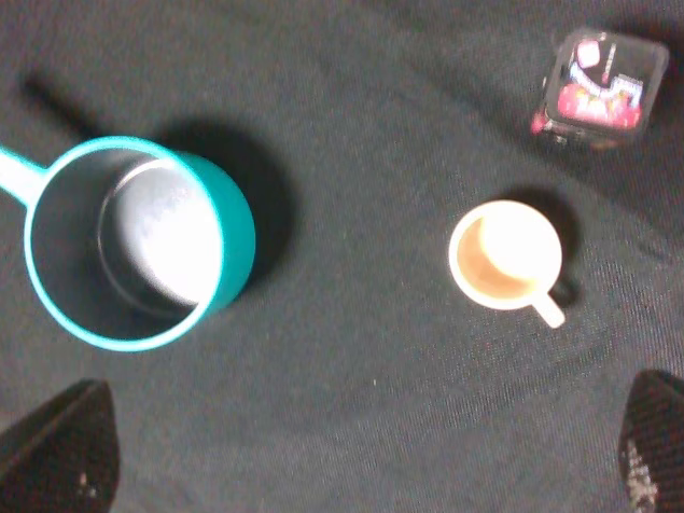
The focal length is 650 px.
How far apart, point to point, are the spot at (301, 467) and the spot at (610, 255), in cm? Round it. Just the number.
22
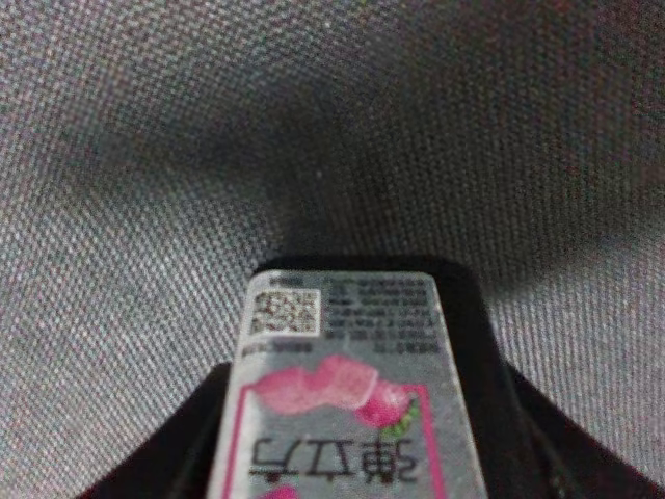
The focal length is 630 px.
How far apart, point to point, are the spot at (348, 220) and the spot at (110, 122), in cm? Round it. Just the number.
5
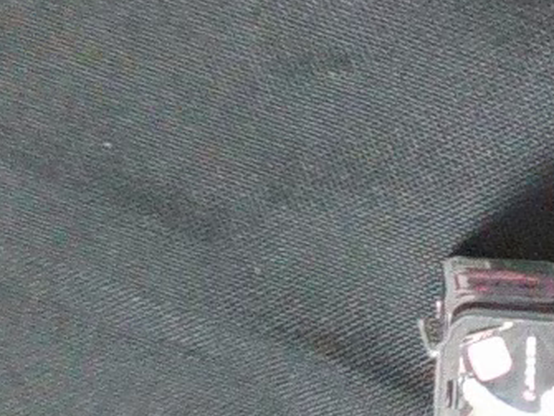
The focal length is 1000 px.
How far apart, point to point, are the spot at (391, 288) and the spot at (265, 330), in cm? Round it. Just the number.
4
